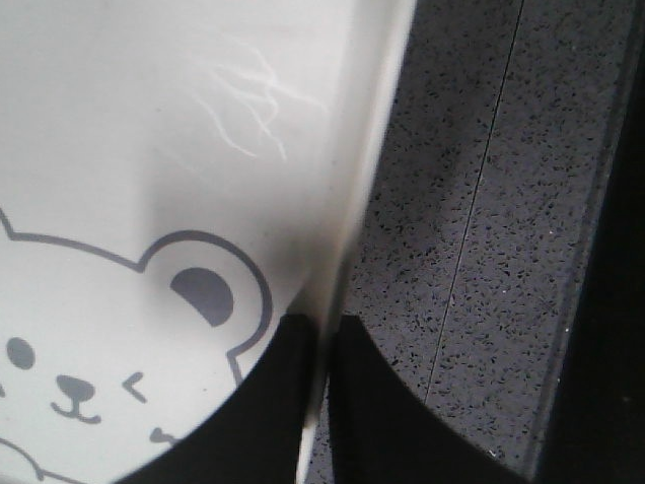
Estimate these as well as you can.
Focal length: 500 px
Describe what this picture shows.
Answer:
A white, smooth-surfaced item printed with a winking cartoon bear lies on a dark speckled surface, with dark gripper tips at the bottom edge of the view.
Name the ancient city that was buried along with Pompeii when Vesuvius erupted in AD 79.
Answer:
Herculaneum
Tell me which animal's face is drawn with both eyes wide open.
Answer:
A bear, but one eye is winking
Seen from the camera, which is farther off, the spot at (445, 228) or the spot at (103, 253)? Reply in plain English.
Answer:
The spot at (445, 228) is farther.
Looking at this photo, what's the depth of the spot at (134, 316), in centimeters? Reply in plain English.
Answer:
14.1 cm from the camera.
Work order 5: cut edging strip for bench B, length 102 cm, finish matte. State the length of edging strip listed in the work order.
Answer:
The edging strip is listed as 102 cm long.
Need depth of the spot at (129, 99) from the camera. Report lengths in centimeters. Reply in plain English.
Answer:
Close to 11.4 cm.
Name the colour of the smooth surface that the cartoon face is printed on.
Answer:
White or off-white
